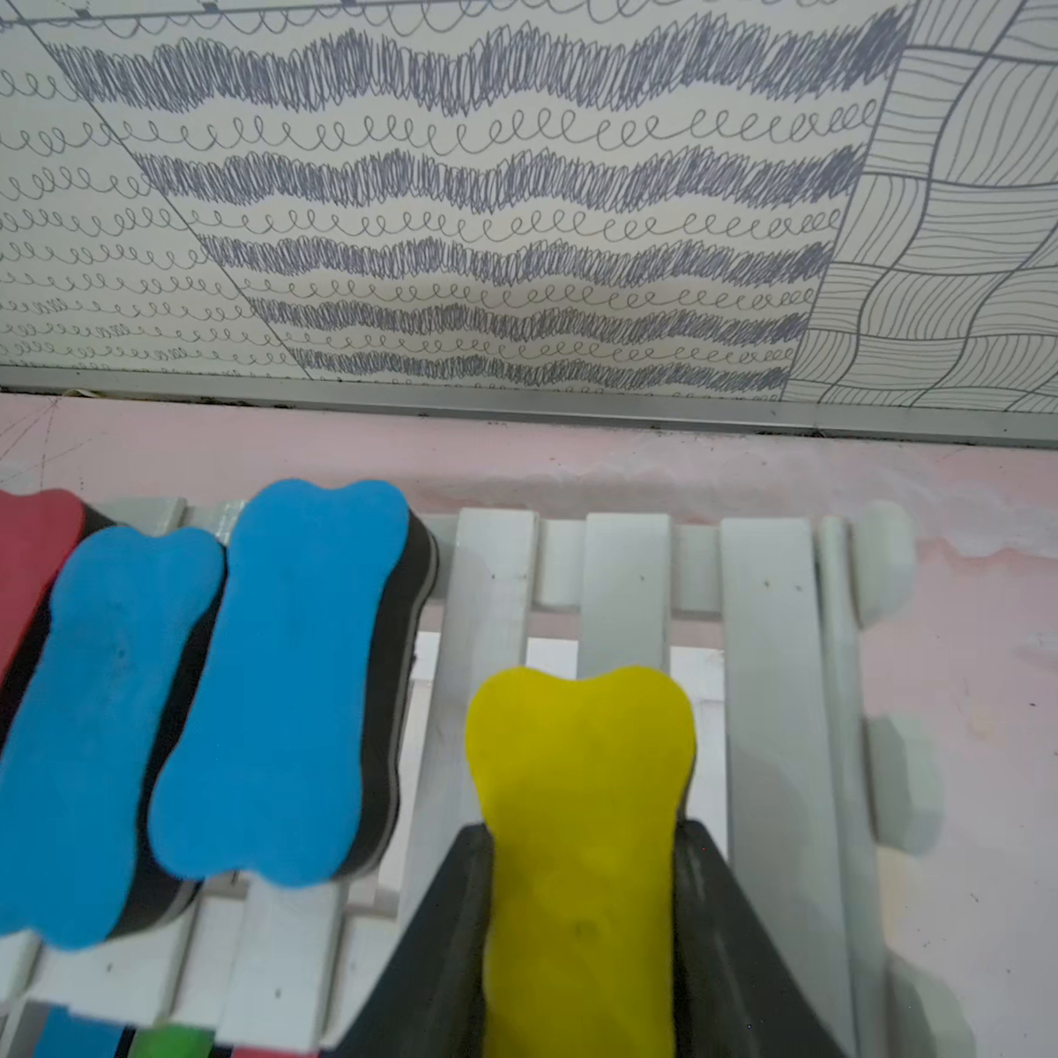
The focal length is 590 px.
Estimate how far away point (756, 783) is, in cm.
11.4
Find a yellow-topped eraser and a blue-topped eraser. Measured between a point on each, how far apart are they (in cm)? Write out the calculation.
Yellow-topped eraser: pixel (579, 751), depth ≈ 9.3 cm
Blue-topped eraser: pixel (274, 795), depth ≈ 10.4 cm
Gap in the image plane ≈ 5.5 cm
Depth gap = 10.4 − 9.3 = 1.1 cm
Total distance = √(gap in the image plane² + depth gap²) = √(5.5² + 1.1²) = 5.6 cm
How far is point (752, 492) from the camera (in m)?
0.44
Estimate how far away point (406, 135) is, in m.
0.32
